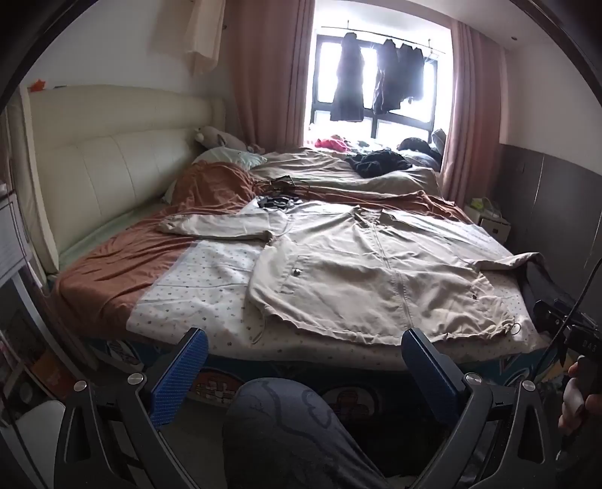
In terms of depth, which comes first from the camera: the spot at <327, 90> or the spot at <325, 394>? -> the spot at <325, 394>
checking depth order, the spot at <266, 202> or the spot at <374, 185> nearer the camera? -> the spot at <266, 202>
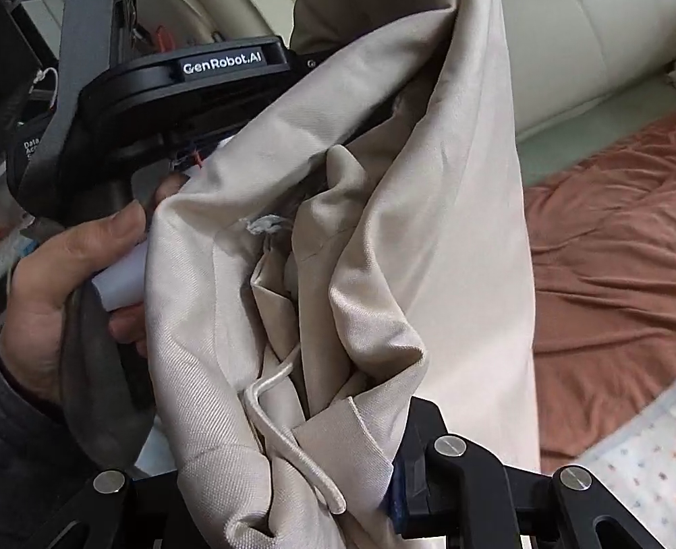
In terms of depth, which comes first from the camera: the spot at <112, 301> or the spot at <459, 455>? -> the spot at <459, 455>
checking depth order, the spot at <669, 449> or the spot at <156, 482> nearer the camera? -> the spot at <156, 482>
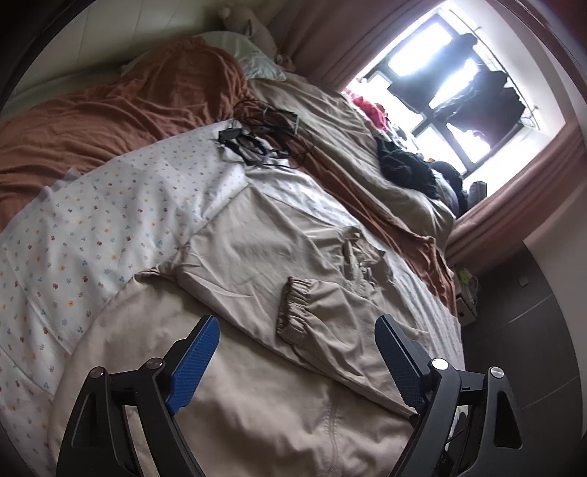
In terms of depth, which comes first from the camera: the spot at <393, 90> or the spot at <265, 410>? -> the spot at <265, 410>
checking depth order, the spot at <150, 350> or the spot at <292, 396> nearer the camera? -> the spot at <150, 350>
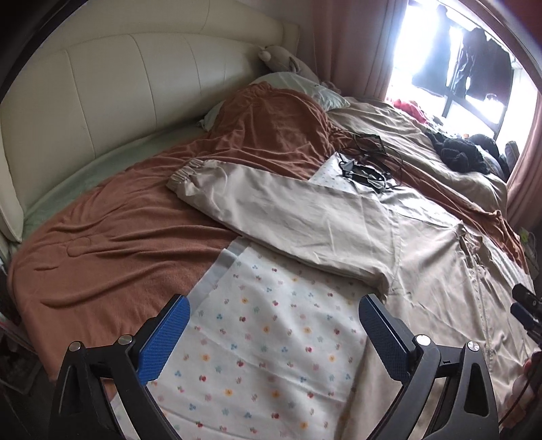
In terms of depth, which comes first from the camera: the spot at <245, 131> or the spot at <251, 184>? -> the spot at <251, 184>
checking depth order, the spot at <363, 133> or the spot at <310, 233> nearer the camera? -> the spot at <310, 233>
